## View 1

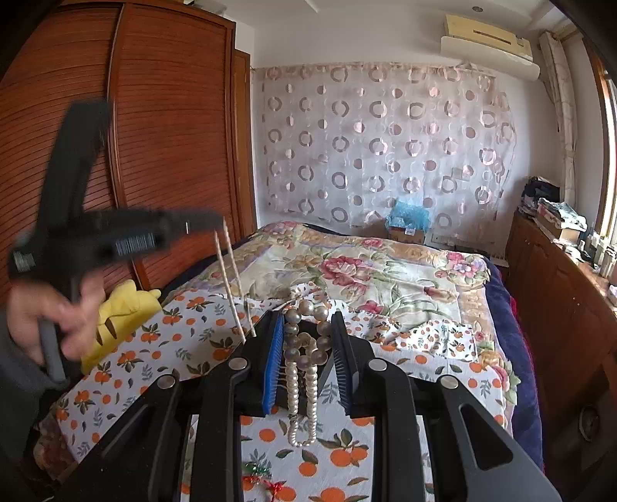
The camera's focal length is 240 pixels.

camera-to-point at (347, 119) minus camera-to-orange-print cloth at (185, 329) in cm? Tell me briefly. Around 130.9 centimetres, I think.
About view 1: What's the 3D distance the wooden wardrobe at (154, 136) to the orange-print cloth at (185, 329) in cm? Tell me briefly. It comes to 83.9 centimetres.
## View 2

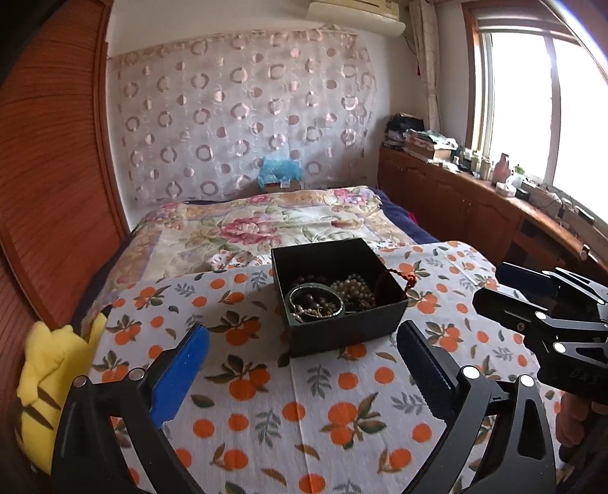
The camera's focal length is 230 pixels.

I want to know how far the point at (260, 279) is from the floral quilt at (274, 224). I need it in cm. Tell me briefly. 80.0 centimetres or so.
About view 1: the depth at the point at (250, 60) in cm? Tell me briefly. About 169.1 centimetres from the camera.
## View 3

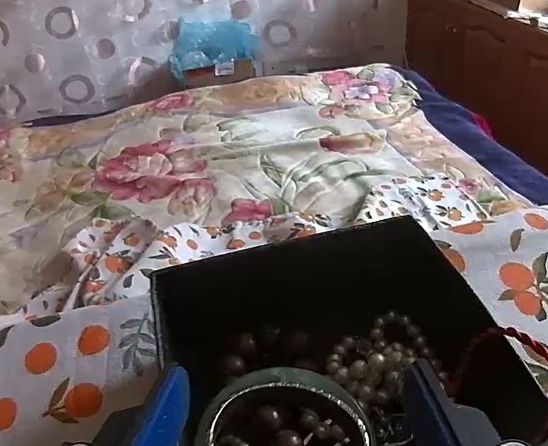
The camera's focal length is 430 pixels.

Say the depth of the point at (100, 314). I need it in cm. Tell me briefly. Depth: 23.6 centimetres.
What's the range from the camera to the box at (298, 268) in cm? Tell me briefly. Its depth is about 19.8 centimetres.
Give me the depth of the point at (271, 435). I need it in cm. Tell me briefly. Its depth is about 15.6 centimetres.
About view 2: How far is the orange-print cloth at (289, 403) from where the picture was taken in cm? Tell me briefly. Looks like 19.0 centimetres.
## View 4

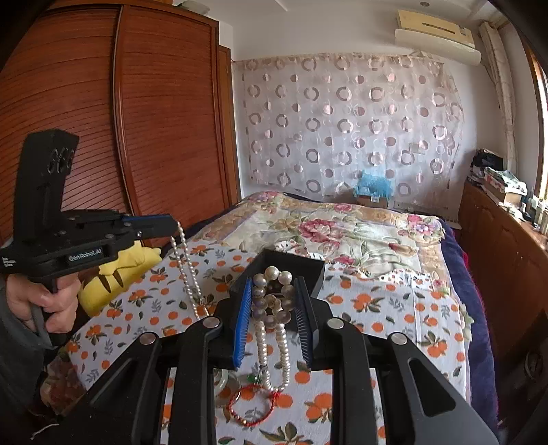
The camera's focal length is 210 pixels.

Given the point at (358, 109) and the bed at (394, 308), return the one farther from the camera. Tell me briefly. The point at (358, 109) is deeper.
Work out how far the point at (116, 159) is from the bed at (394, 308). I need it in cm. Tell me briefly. Close to 110.7 centimetres.
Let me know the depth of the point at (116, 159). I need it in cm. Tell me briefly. Somewhere near 71.5 centimetres.
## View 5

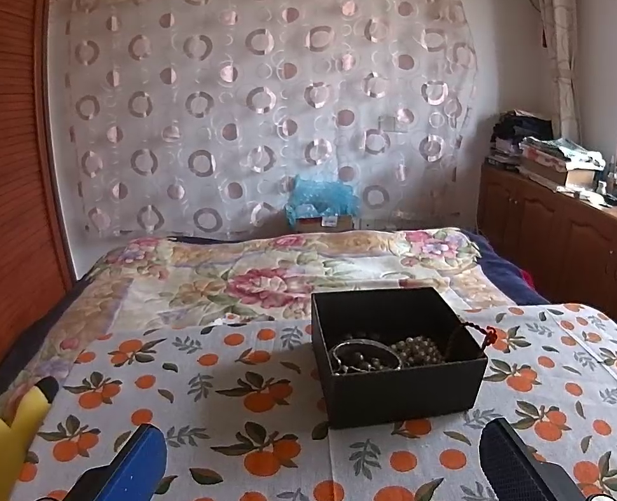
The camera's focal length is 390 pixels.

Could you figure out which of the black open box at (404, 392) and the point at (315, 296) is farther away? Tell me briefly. The point at (315, 296) is deeper.
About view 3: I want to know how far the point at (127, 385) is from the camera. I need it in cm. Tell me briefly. Its depth is about 19.9 centimetres.
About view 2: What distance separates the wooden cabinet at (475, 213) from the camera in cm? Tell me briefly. It's about 115.0 centimetres away.
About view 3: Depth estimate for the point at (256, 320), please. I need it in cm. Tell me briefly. Around 20.4 centimetres.
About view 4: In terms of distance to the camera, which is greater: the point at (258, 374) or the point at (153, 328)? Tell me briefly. That would be the point at (153, 328).
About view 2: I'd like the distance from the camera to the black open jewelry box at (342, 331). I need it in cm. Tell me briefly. 22.2 centimetres, roughly.
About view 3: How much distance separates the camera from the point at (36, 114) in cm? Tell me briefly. The camera is 173.3 centimetres from the point at (36, 114).
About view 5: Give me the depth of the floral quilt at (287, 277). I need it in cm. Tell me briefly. That's 124.5 centimetres.
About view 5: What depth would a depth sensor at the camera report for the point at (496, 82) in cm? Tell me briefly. Estimated at 202.9 centimetres.
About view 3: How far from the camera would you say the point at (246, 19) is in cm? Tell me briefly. Roughly 180.4 centimetres from the viewpoint.
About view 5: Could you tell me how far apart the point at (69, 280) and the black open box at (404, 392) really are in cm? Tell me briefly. It comes to 129.8 centimetres.
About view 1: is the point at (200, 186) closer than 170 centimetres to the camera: Yes
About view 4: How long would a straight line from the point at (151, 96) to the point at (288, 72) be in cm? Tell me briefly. That's roughly 152.9 centimetres.
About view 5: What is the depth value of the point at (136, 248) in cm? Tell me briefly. The point at (136, 248) sits about 136.8 centimetres away.
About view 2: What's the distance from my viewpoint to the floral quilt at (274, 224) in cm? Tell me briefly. 111.0 centimetres from the camera.
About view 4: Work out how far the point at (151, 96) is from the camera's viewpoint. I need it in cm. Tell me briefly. Close to 74.8 centimetres.
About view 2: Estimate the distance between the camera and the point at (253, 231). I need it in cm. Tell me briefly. It's roughly 105.2 centimetres from the lens.
